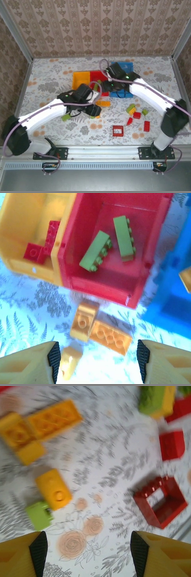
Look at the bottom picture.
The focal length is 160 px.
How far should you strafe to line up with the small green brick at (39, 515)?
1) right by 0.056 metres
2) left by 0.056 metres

2) left by 0.056 metres

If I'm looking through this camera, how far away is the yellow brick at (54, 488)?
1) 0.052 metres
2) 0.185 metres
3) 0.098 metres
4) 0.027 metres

2) 0.185 metres

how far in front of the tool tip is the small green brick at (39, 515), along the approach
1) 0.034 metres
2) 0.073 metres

2) 0.073 metres

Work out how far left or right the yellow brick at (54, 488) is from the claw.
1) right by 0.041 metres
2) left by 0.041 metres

2) left by 0.041 metres

